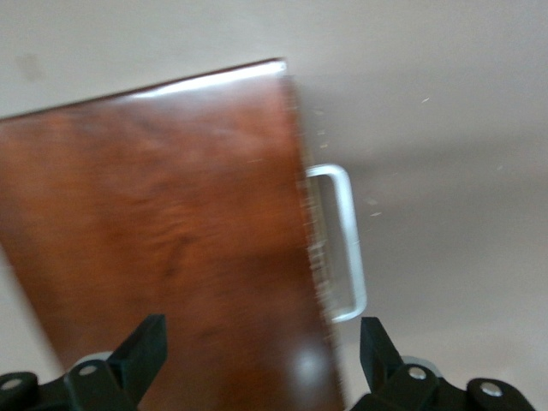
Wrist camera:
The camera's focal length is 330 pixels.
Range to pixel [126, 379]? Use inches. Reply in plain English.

Pixel [126, 379] is at a depth of 4.6 inches.

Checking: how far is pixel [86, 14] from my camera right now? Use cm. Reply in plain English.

Pixel [86, 14] appears at a camera distance of 40.5 centimetres.

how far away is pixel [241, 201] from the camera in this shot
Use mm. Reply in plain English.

From the lens, pixel [241, 201] is about 255 millimetres away.

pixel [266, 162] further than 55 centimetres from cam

no

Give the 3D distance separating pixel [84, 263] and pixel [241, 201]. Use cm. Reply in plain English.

The Euclidean distance from pixel [84, 263] to pixel [241, 201] measures 14.2 centimetres.

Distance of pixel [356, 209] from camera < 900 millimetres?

yes

